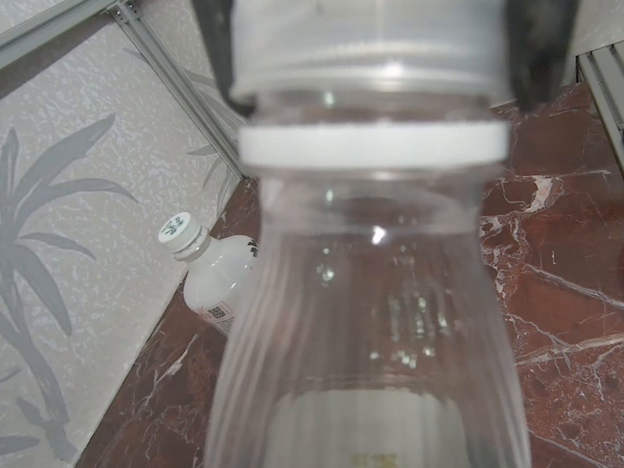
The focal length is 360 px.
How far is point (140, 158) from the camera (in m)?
0.68
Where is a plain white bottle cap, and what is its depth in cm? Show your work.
Pixel: (183, 236)
Endpoints: (167, 220), (198, 251)
Size in the image = sqrt((198 - 167)^2 + (251 - 220)^2) = 44 px
True size ≈ 3.2 cm
Distance = focal length * true size / size in the image = 360 * 3.2 / 44 = 26.2 cm
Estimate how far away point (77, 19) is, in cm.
57.8
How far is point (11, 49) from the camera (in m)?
0.50
